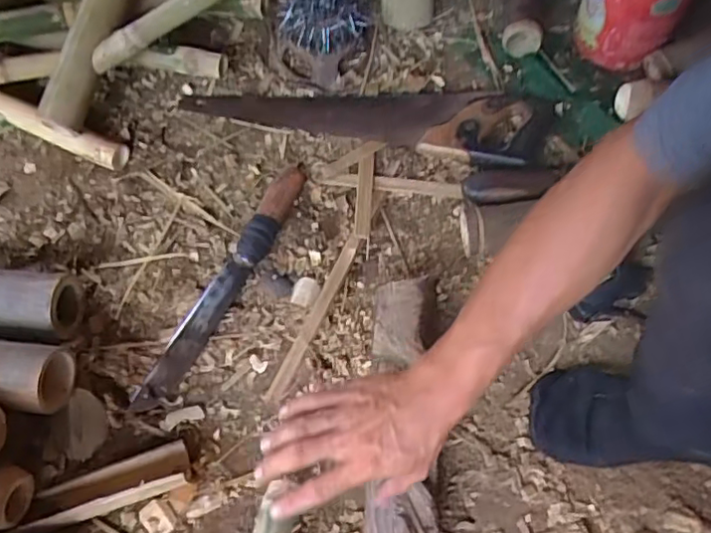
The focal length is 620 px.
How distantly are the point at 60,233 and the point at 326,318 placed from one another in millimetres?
370

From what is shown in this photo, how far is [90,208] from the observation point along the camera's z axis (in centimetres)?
81.9

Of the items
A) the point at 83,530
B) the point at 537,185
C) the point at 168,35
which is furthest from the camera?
the point at 168,35

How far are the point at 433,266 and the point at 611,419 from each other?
262 millimetres

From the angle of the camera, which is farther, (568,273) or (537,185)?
(537,185)

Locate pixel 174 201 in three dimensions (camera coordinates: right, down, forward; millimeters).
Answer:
(-240, -86, 819)

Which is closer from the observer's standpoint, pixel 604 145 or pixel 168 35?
pixel 604 145

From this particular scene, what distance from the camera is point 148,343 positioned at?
73.4cm

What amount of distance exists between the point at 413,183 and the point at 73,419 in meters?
0.488

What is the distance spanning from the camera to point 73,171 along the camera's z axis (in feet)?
2.766

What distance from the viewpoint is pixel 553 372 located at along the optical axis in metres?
0.692

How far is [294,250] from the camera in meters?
0.779

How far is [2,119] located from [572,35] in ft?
2.672

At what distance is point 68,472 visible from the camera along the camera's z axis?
0.663 metres

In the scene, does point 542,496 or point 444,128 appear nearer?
point 542,496

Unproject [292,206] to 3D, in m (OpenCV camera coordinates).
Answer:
(-0.081, -0.077, 0.795)

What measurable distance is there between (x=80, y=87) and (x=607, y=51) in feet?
2.330

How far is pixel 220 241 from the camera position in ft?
2.584

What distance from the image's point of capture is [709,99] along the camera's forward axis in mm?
365

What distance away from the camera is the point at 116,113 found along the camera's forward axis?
886mm

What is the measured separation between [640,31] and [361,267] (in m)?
0.485

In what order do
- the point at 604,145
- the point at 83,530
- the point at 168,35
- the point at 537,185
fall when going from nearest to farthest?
the point at 604,145 < the point at 83,530 < the point at 537,185 < the point at 168,35

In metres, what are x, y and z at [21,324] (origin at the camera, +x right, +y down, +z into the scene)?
(-0.369, 0.064, 0.683)
